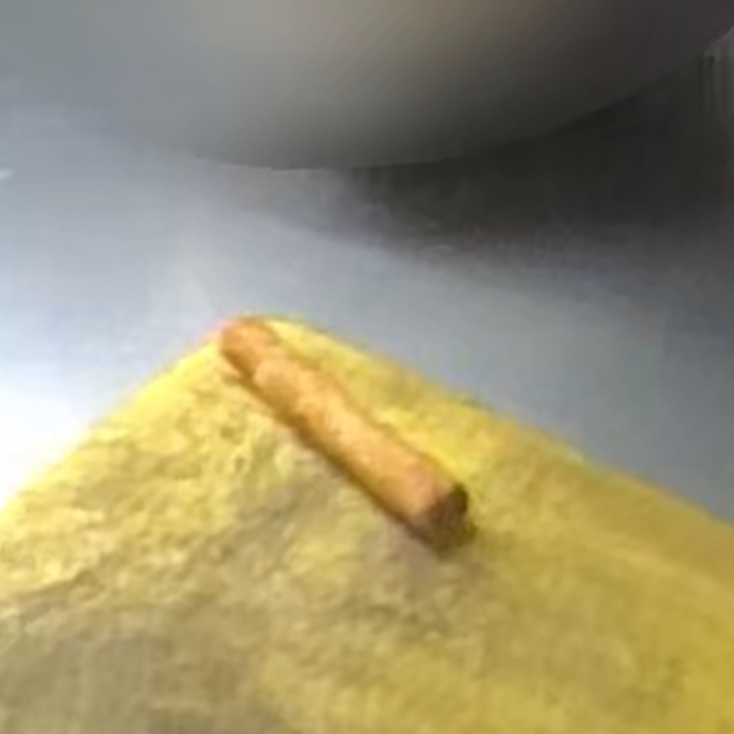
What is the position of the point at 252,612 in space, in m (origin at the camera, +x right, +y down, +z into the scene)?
(-0.032, 0.069, 0.524)

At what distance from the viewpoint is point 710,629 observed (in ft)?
1.657

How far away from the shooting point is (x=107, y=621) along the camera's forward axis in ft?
1.725

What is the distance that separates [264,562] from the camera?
0.539m

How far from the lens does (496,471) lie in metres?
0.554

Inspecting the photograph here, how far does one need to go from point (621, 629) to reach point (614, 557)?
0.027 metres

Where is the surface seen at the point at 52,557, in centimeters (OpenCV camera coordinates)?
(-9.1, 5.6, 54.8)

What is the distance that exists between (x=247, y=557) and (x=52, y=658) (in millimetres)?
63

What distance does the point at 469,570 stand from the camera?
1.736 ft

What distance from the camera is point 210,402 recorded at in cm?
58.8

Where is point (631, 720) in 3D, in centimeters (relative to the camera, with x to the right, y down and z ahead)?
(6.9, 9.2, 48.3)

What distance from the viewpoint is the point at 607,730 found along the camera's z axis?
48.1cm

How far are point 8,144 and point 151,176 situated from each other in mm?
65

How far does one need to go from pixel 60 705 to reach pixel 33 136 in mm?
299

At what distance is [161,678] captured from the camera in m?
0.505

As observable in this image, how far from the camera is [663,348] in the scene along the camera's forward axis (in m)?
0.660

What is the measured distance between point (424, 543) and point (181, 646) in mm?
76
